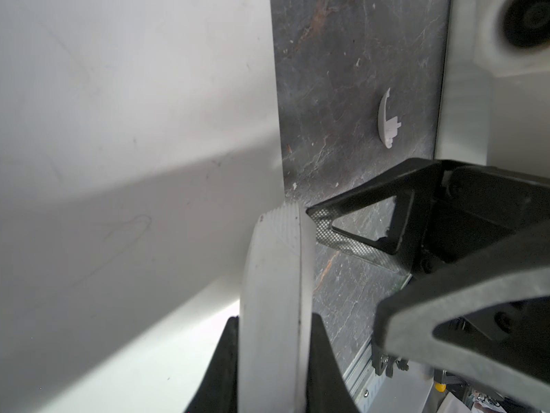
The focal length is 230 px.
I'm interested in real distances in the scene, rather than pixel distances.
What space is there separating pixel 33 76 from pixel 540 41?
6.48 inches

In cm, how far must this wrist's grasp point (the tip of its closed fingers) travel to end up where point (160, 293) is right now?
5.0

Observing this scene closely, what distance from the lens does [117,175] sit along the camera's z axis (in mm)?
81

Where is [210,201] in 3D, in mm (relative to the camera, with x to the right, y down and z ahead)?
(-31, -2, 109)

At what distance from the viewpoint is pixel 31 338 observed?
0.075 m

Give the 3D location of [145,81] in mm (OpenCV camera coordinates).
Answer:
(-47, -43, 82)

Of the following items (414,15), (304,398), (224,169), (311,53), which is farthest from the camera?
(414,15)

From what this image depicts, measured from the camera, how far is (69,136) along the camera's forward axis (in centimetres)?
7.1

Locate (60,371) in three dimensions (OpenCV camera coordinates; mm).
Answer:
(-77, 55, 82)

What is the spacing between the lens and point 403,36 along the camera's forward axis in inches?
9.19

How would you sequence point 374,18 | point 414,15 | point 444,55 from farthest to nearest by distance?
point 444,55 → point 414,15 → point 374,18

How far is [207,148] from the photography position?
0.338ft

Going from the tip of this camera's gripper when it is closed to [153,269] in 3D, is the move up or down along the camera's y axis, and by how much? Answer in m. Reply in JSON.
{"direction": "up", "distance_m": 0.023}

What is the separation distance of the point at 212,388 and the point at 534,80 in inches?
5.84

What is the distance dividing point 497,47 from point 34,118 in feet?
0.532

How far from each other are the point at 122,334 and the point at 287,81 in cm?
14.7

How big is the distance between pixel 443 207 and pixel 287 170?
0.311ft

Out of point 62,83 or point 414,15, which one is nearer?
point 62,83

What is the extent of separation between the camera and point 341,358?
10.51 inches

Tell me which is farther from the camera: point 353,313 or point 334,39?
point 353,313

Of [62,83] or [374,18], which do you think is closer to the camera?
[62,83]

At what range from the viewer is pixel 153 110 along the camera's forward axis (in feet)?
0.279

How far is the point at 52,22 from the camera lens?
0.211 ft

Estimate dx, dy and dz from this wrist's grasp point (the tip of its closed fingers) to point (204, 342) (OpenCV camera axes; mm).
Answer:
(-36, 20, 27)

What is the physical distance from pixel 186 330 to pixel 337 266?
5.86 inches

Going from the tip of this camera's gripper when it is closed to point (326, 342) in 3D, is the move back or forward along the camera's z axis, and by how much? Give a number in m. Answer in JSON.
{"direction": "back", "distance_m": 0.019}

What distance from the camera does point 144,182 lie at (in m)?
0.088
